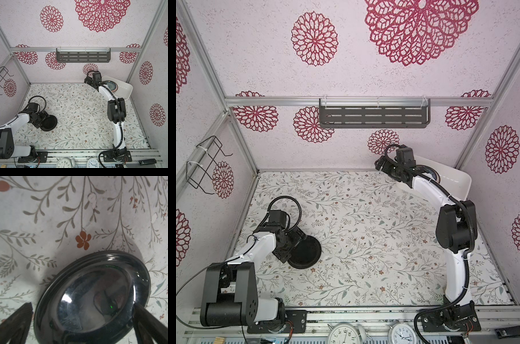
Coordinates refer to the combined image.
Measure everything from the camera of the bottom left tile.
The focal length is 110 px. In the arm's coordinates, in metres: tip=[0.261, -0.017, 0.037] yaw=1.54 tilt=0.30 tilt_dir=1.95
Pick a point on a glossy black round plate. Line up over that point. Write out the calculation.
Glossy black round plate: pixel (91, 295)
Going straight down, the gripper lands at: (73, 286)
Offset right in the image ≈ 0.023 m
Offset up in the image ≈ -0.018 m
Image right, in the arm's axes = (cos(yaw), sin(yaw)) = (cos(1.54), sin(1.54)) = (0.031, 1.000)
Image up, in the arm's axes = (-sin(yaw), cos(yaw)) = (-1.000, 0.031)
Move = offset right × image right + offset up × image up = 0.023 × (0.031, 1.000) + (-0.018) × (-1.000, 0.031) = (0.019, 0.022) m
New position = tip + move = (0.261, -0.017) + (0.019, 0.022) = (0.280, 0.005) m
Distance to move = √(0.019² + 0.022²) = 0.029 m
Already lined up (within 0.02 m)? 0.029 ≥ 0.02, so no
